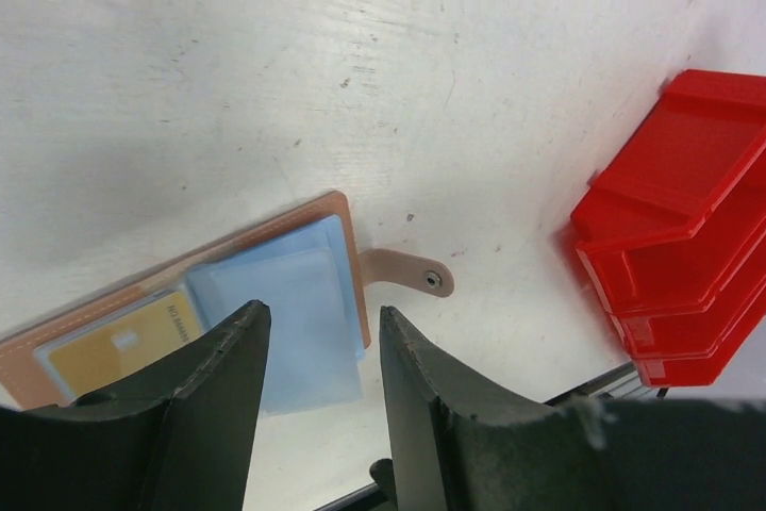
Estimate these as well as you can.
Is the gripper's fingertip position past the card holder at (382, 265) after moving 5 in forward?
A: No B: Yes
B
To put the card holder at (382, 265) where the gold card at (87, 361) is, should it go right or left in the photo?
A: left B: right
A
Select up or down. In the frame, which way is the card holder at (382, 265) from the gold card at (87, 361)?
A: up B: down
A
